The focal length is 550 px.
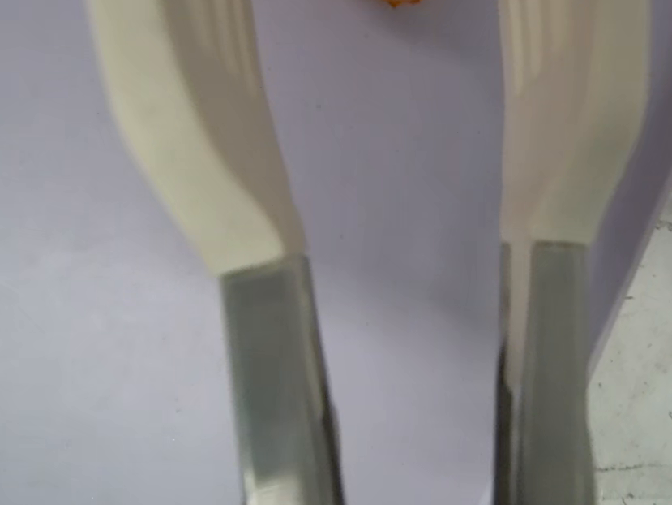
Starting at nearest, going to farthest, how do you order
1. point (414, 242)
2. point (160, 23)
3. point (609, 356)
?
point (160, 23)
point (414, 242)
point (609, 356)

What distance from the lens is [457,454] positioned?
16.1cm

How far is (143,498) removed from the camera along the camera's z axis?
153mm

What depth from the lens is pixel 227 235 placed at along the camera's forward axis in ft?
0.219

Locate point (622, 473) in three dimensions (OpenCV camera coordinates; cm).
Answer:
(9.6, 6.9, 17.8)

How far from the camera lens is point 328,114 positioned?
123 mm

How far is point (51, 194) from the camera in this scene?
0.124 meters

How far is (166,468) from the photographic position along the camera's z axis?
0.151 metres

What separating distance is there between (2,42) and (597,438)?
0.183m

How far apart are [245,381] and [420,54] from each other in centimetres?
8.2

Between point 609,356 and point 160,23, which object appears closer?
point 160,23

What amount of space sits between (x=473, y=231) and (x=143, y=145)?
92mm

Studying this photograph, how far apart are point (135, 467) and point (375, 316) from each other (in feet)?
0.215

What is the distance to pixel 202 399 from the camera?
14.5 cm

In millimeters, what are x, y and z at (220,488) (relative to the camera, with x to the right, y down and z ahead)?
(-27, 54, 155)

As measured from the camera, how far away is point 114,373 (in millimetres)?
140

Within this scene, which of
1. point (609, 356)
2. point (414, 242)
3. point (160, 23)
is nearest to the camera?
point (160, 23)

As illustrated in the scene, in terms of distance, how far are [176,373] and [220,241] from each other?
3.25 inches

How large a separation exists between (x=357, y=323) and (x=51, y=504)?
0.262ft

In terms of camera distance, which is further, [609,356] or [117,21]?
[609,356]

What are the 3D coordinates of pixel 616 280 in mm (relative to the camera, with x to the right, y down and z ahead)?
(77, 7, 139)

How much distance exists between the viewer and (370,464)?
0.520 ft
